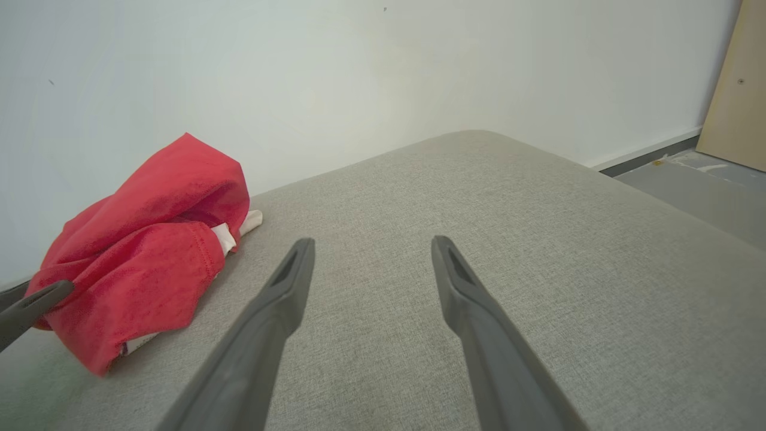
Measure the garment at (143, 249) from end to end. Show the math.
True span ≈ 20.3 cm
Endpoints: (73, 353), (212, 148)
Span in pixels = √((212 − 73)² + (353 − 148)²) = 248 px
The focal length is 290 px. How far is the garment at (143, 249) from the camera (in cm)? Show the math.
Distance = focal length × true span / span in pixels = 290 × 20.3 / 248 = 23.7 cm
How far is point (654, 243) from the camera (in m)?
0.207
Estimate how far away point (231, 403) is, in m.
0.055
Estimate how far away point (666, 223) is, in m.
0.220
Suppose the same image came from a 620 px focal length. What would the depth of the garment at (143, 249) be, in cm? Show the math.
Distance = focal length × true span / span in pixels = 620 × 20.3 / 248 = 50.8 cm
